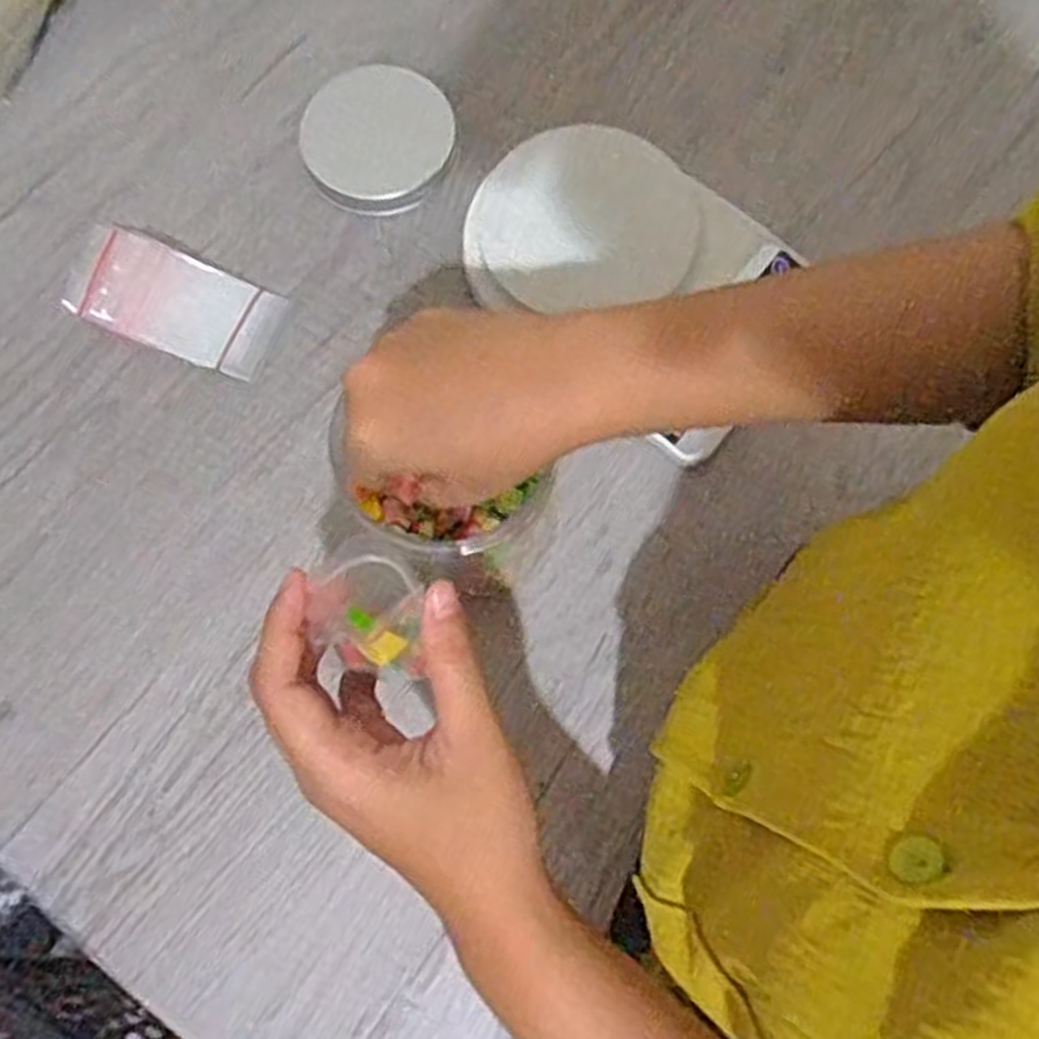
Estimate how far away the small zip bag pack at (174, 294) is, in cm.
51.9
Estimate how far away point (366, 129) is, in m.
0.536
